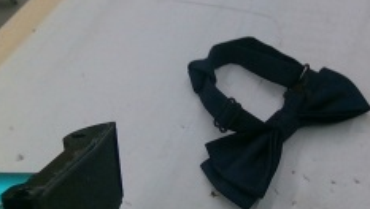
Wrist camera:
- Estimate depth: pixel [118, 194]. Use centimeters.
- 9.6 cm.
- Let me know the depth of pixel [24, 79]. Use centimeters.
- 32.9 cm.
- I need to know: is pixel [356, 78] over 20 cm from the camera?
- Yes.
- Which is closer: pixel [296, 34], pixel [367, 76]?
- Pixel [367, 76].
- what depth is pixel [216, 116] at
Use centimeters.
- 22.9 cm.
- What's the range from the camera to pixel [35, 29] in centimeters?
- 37.2 cm.
